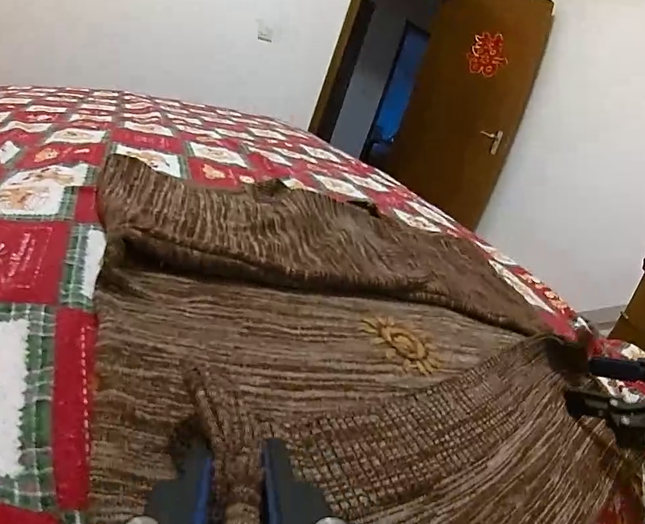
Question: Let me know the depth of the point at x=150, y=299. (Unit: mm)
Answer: 181mm from the camera.

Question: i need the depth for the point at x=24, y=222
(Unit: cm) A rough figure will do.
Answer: 21cm, roughly.

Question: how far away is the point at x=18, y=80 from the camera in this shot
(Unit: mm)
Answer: About 1473mm from the camera.

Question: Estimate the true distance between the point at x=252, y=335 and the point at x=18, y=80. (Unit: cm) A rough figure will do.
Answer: Around 215cm, point to point.

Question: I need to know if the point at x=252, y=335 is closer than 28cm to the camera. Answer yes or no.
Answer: yes

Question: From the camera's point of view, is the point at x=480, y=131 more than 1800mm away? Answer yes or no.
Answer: yes

